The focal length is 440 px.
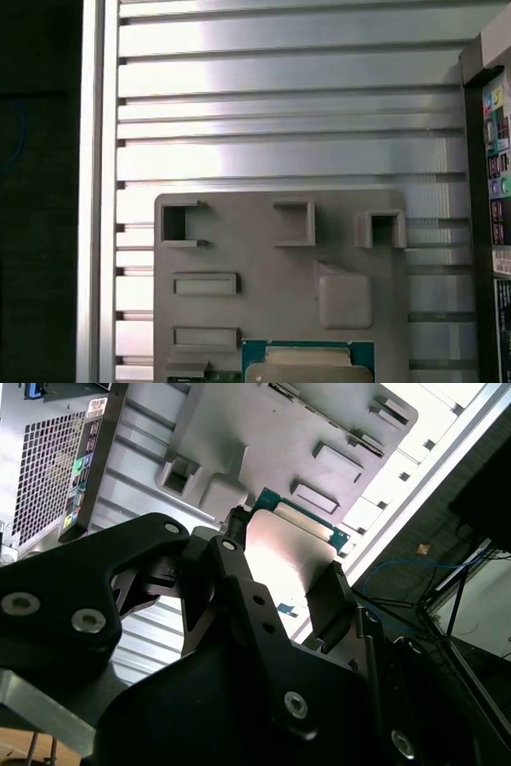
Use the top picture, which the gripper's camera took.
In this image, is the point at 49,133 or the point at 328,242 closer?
the point at 328,242

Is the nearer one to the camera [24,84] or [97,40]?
[97,40]

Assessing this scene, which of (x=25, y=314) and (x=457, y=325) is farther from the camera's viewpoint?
(x=25, y=314)

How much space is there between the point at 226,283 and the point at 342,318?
0.16 metres

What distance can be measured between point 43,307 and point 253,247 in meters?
1.19

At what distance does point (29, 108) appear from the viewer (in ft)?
4.49

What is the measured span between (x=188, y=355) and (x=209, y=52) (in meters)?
0.28

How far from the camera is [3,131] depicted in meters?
1.36

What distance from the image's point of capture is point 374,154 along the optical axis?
394 mm

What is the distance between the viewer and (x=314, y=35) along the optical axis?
1.354ft

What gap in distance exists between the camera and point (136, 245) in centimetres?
40.8

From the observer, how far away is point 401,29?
0.41 meters

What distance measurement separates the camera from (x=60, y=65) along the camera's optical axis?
1.38 meters

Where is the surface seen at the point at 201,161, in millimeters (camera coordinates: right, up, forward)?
(-51, 28, 411)

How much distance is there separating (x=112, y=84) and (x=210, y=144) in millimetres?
118

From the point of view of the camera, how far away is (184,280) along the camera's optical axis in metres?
0.38

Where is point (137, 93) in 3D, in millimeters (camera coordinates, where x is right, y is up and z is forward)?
(-114, 95, 423)

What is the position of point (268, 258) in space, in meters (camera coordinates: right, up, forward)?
(0.010, -0.058, 0.383)

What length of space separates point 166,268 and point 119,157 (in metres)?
0.12

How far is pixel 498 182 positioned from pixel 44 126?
4.406 feet

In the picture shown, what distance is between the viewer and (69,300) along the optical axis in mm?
1321
